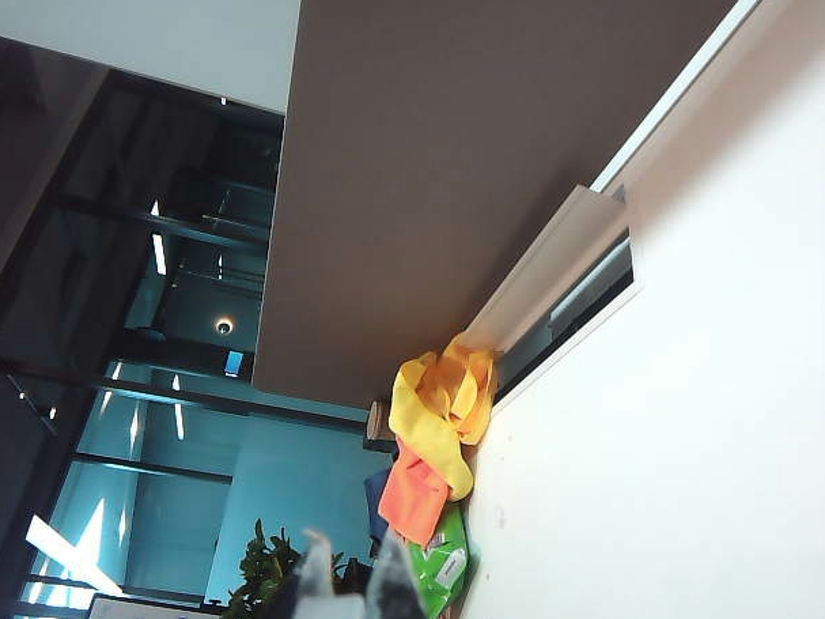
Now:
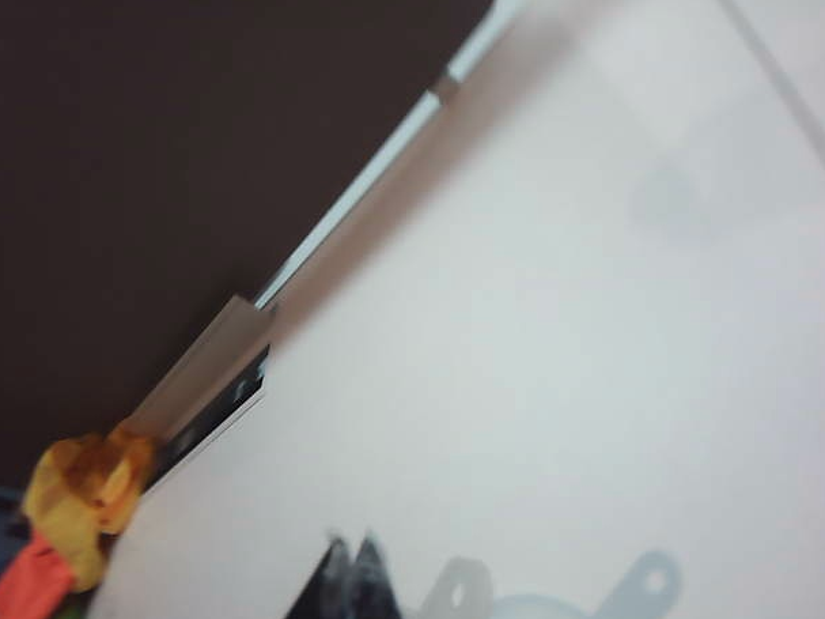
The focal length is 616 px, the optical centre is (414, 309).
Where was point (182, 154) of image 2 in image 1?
[517, 22]
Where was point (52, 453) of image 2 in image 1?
[402, 374]
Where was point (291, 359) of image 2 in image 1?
[675, 240]
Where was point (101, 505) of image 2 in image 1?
[457, 418]
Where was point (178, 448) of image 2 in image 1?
[523, 358]
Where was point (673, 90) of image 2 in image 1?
out of view
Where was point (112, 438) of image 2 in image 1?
[448, 354]
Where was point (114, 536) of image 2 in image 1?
[475, 446]
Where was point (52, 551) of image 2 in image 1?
[421, 463]
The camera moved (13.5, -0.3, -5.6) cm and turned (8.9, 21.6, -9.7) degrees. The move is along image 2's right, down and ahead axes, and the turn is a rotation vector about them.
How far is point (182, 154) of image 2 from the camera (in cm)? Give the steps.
Match in image 1: (517, 22)
Lens distortion: small
With the camera's turn undone = (517, 22) rotated by (-8.9, -21.6, 9.7) degrees = (320, 133)
Parallax in x = 320 - 182 = 138 px
Pixels from centre = 320 - 414 = -94 px
Depth = (focal length * move right - pixels from centre * move ahead) / parallax = (616 * 13.5 - (-94) * (-5.6)) / 138 = (8316 - 526.4) / 138 = 7789.6 / 138 = 56.4 cm
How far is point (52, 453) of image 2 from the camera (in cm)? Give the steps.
Match in image 1: (402, 374)
Lens distortion: small
With the camera's turn undone = (402, 374) rotated by (-8.9, -21.6, 9.7) degrees = (131, 459)
Parallax in x = 131 - 52 = 79 px
Pixels from centre = 131 - 414 = -283 px
Depth = (focal length * move right - pixels from centre * move ahead) / parallax = (616 * 13.5 - (-283) * (-5.6)) / 79 = (8316 - 1584.8) / 79 = 6731.2 / 79 = 85.2 cm
